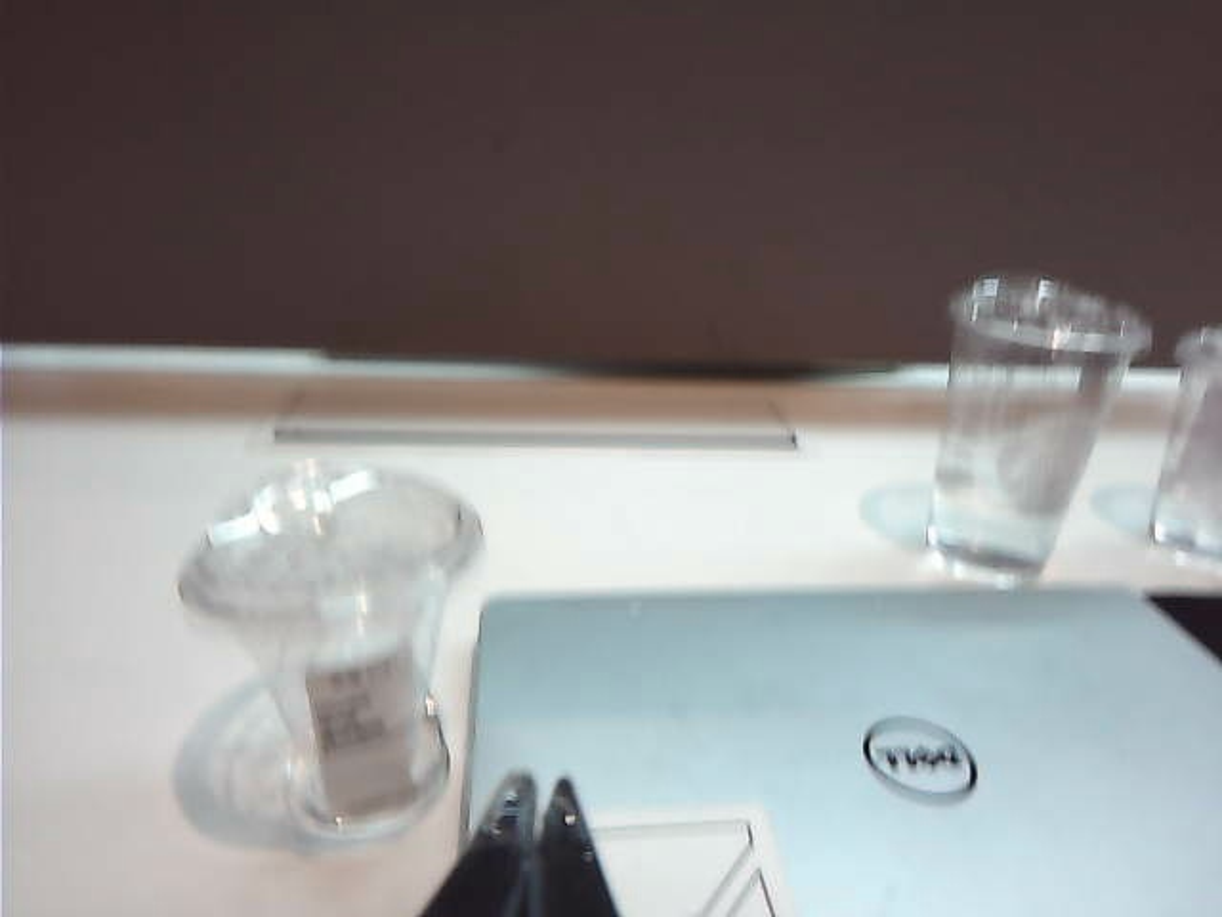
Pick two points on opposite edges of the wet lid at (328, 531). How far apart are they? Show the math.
Real span ≈ 8.8 cm
Opposite edges: (179, 578), (449, 495)
Apparent span = √((449 − 179)² + (578 − 495)²) = 282 px
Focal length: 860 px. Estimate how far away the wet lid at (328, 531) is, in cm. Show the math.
Depth = focal length × real span ÷ apparent span = 860 × 8.8 ÷ 282 = 26.8 cm
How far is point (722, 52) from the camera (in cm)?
63.1
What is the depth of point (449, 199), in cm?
66.3
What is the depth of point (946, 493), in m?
0.480
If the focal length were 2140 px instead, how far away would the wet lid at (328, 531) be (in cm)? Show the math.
Depth = focal length × real span ÷ apparent span = 2140 × 8.8 ÷ 282 = 66.8 cm
